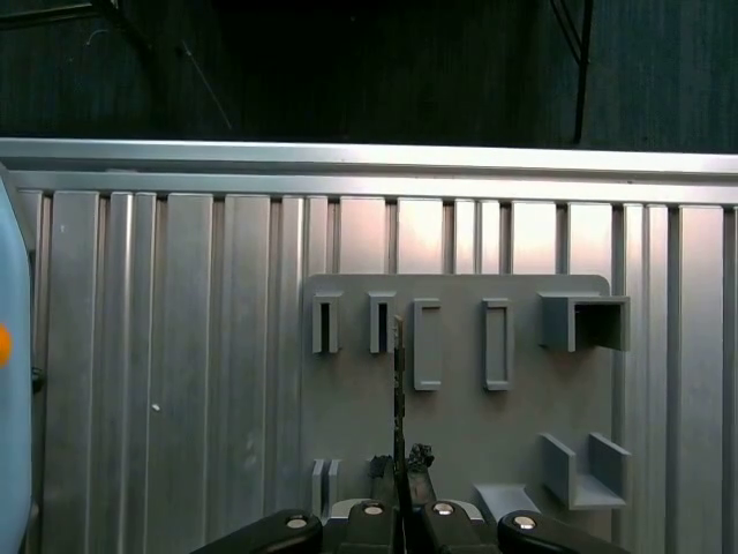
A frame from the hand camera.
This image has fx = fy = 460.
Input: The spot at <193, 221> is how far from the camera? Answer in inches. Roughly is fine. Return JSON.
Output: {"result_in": 12}
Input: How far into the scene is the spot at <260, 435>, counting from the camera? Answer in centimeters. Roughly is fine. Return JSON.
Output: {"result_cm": 31}
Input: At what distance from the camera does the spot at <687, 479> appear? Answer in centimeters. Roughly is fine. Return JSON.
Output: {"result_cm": 31}
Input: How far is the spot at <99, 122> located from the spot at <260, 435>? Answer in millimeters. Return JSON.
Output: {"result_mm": 1174}
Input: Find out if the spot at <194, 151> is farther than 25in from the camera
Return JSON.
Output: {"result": false}
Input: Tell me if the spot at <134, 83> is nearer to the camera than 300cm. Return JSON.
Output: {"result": true}
